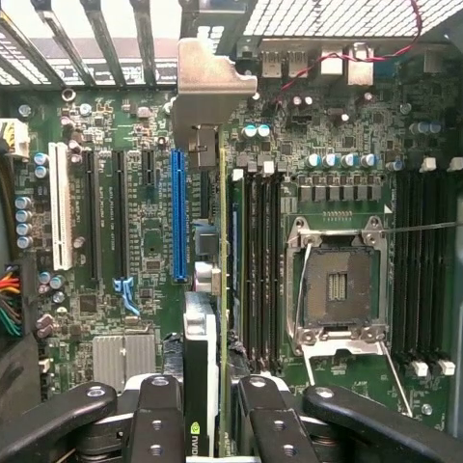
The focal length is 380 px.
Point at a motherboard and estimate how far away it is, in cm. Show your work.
Pixel: (119, 222)
Edge pixels: (23, 250), (451, 245)
Apparent size = √((451 − 23)² + (250 − 245)²) = 428 px
Physical size ≈ 31.7 cm
Distance from the camera = focal length × physical size / apparent size = 380 × 31.7 / 428 = 28.1 cm
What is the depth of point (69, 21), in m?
0.17
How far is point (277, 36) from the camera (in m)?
0.23
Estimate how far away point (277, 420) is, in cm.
8.6
